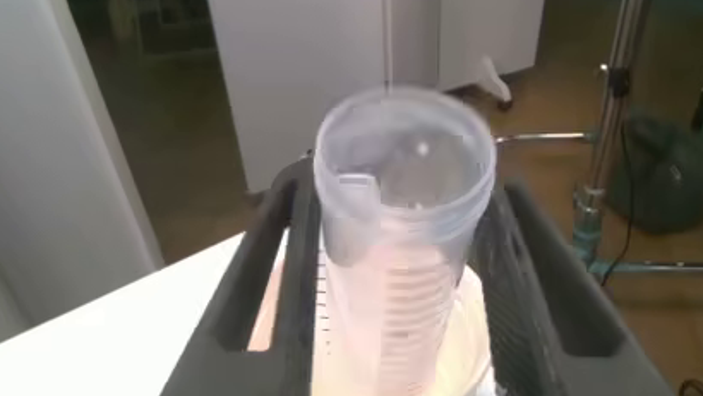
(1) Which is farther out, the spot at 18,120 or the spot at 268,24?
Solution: the spot at 268,24
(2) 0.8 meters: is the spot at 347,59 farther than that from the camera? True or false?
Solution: true
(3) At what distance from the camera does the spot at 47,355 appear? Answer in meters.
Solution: approx. 0.3 meters
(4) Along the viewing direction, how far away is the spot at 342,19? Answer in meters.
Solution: approx. 1.3 meters
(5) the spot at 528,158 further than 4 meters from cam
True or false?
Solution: false
